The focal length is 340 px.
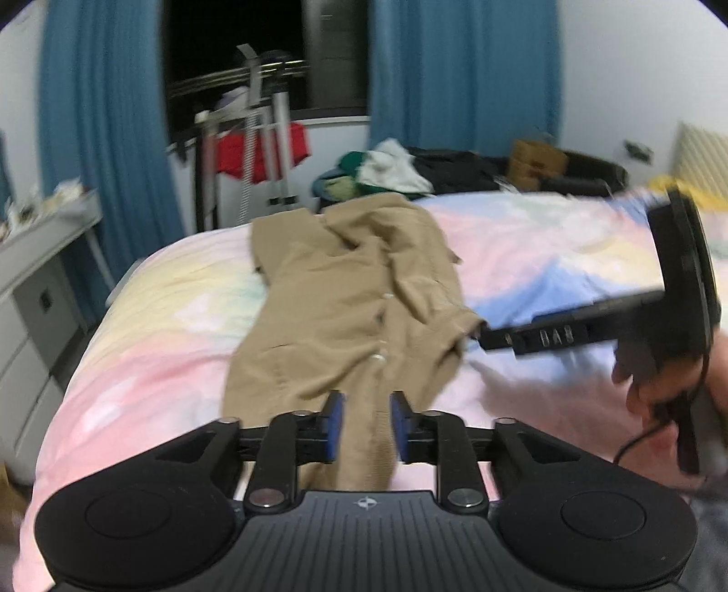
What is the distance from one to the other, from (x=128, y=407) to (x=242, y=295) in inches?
9.80

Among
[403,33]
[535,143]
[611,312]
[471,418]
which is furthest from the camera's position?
[535,143]

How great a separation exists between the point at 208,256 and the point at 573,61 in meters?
2.17

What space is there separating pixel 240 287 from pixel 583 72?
213.5 cm

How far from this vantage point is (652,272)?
0.57 meters

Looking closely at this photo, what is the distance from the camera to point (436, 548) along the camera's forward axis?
0.05m

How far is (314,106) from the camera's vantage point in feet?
5.38

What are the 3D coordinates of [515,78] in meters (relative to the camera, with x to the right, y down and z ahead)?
(0.838, -1.327, 1.403)

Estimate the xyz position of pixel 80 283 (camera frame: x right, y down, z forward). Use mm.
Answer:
(-1743, -211, 1533)

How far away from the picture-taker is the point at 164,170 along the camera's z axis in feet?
4.90

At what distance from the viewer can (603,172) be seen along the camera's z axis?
136.8cm

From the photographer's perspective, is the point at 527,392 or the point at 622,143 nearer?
the point at 527,392

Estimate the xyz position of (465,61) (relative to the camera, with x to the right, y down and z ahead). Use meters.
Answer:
(0.530, -1.351, 1.362)

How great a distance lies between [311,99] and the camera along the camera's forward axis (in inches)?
63.73

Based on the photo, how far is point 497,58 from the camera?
1.33 meters

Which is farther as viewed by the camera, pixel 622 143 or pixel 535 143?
pixel 535 143

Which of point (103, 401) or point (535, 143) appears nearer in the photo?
point (103, 401)

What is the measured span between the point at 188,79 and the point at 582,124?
2.36 m

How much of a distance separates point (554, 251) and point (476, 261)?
20.0cm

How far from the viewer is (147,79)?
1.19m

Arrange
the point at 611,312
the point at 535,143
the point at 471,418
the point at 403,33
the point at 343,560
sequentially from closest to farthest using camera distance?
the point at 343,560
the point at 611,312
the point at 471,418
the point at 403,33
the point at 535,143

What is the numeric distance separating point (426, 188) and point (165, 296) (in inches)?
40.84

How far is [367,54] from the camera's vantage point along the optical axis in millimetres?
1522
